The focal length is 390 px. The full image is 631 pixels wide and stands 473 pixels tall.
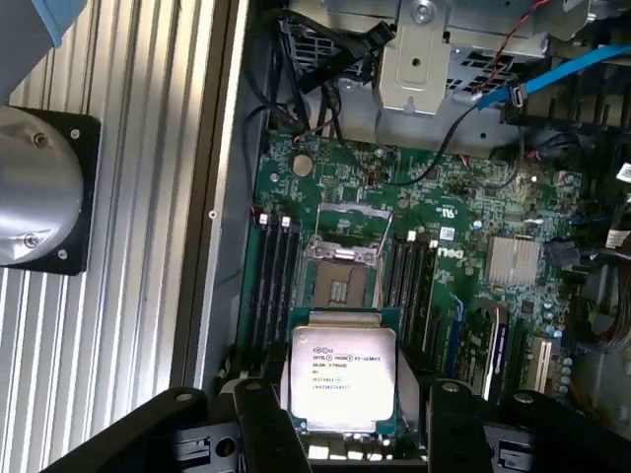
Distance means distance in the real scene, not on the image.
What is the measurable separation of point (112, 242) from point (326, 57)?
278mm

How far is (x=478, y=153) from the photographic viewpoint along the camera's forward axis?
0.380 meters

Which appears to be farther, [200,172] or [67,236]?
[67,236]

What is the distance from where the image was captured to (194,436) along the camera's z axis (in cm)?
9.2

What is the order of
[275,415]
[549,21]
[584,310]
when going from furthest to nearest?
[584,310] → [549,21] → [275,415]

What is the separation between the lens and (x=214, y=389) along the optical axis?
0.322 metres

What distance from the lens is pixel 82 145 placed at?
38.2 cm

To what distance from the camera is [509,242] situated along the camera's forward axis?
1.172 feet

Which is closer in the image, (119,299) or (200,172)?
(200,172)

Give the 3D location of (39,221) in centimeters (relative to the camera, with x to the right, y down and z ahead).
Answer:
(-25.1, -1.8, 35.0)

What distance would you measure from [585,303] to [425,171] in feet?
0.606

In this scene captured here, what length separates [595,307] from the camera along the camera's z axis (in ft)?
1.077

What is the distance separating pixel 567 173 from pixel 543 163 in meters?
0.025

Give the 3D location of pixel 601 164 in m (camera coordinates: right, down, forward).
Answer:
(0.270, -0.072, 0.362)

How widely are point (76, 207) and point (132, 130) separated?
9.4cm

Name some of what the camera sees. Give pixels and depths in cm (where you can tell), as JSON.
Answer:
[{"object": "blue cable", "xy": [562, 74]}, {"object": "round coin battery", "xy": [303, 165], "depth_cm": 36.3}, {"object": "finned silver heat sink", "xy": [515, 262], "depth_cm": 35.8}, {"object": "green motherboard", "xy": [463, 222], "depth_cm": 36.8}, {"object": "square metal-framed socket", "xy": [342, 272], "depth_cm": 36.6}]

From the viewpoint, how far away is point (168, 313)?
1.301 ft

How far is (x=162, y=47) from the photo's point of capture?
386 millimetres
